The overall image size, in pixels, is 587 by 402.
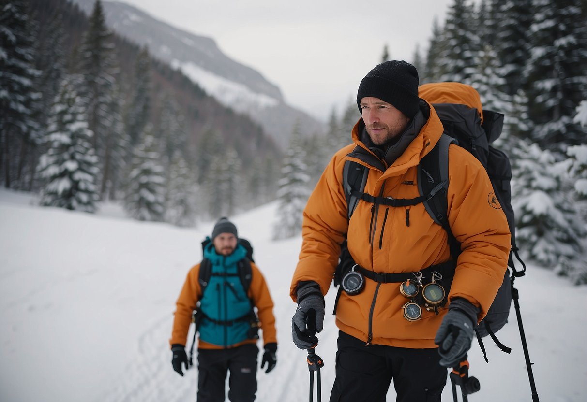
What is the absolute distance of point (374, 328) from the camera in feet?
6.51

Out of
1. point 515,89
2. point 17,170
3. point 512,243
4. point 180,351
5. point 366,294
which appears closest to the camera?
point 366,294

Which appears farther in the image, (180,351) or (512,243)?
(180,351)

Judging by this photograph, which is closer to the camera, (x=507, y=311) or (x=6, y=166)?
(x=507, y=311)

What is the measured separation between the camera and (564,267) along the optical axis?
9695 mm

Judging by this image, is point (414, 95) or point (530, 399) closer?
point (414, 95)

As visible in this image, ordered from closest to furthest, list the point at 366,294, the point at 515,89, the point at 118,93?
the point at 366,294 < the point at 515,89 < the point at 118,93

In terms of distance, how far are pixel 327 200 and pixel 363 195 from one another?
32 centimetres

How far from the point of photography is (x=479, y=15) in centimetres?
2675

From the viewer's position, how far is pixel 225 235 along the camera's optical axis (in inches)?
151

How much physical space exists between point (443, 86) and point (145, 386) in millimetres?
5703

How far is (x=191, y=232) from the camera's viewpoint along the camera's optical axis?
59.6ft

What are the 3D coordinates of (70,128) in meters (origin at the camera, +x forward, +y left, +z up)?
(21.66, 15.55, 5.08)

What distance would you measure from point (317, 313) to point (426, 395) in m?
0.86

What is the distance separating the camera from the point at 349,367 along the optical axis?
7.00 ft

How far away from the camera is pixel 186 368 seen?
3416 millimetres

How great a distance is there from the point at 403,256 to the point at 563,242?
13324 mm

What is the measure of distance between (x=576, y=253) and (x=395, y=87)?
13.4 m

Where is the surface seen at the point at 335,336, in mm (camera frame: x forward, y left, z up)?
(5695, -763, -2479)

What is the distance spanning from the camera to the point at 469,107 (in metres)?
2.39

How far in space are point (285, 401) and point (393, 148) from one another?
394cm

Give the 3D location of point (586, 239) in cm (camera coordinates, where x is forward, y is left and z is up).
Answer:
(1227, -1158, -152)

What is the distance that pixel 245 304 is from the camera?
3666 millimetres
